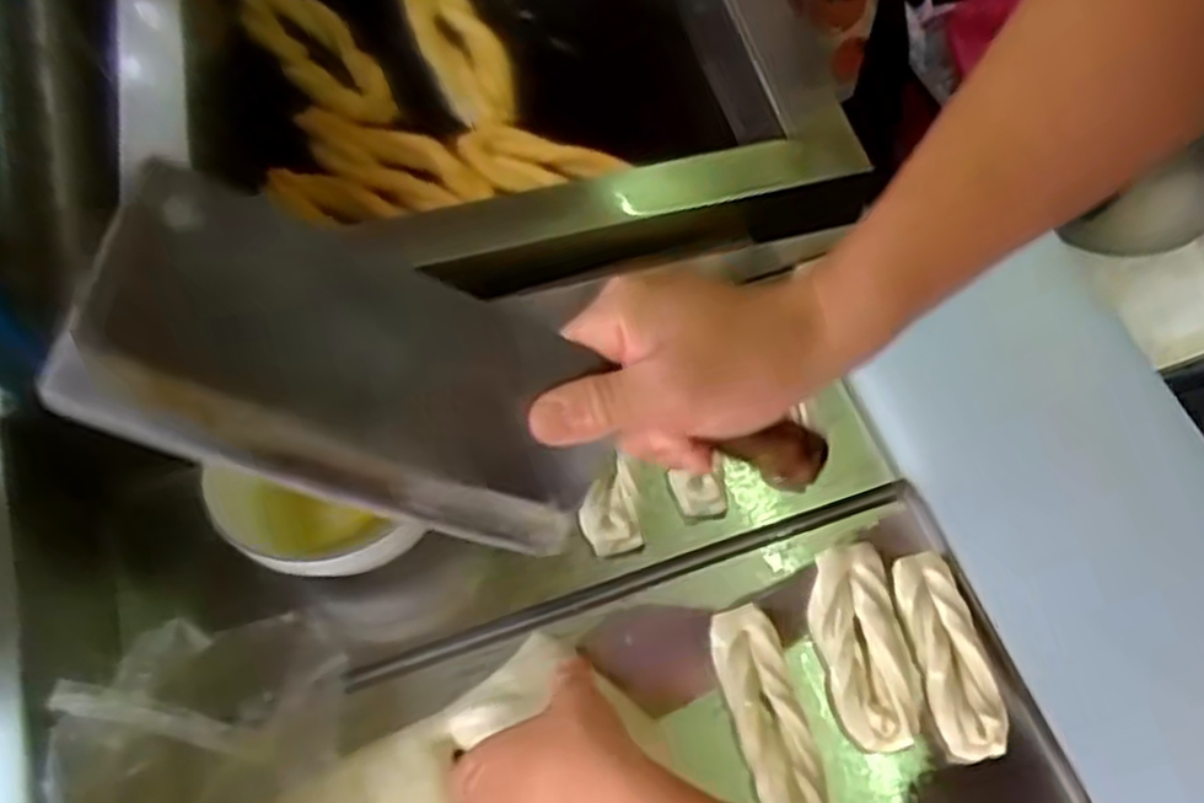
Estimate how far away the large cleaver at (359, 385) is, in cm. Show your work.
Edges: (85, 273), (592, 481)
Physical span: about 21.2 cm
Span in pixels = sqrt((592 - 85)^2 + (481 - 273)^2) = 548 px
Focal length: about 930 px
Distance = focal length * physical span / span in pixels = 930 * 21.2 / 548 = 36.0 cm
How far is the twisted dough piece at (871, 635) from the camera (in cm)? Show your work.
Edges: (833, 547), (894, 752)
Physical span: about 12.1 cm
Span in pixels = sqrt((894 - 833)^2 + (752 - 547)^2) = 214 px
Distance = focal length * physical span / span in pixels = 930 * 12.1 / 214 = 52.6 cm
